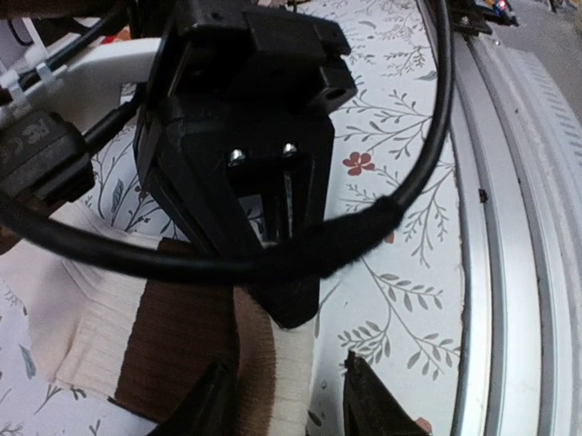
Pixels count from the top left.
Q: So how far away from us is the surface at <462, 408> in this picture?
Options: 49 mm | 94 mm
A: 94 mm
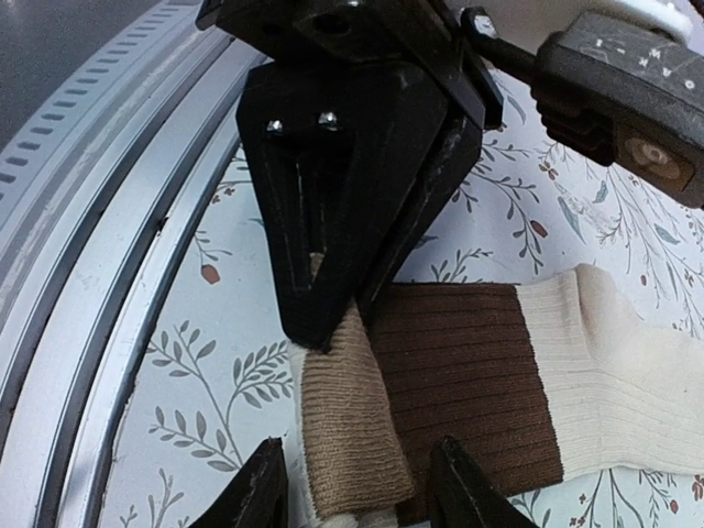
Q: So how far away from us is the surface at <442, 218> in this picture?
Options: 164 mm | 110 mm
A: 164 mm
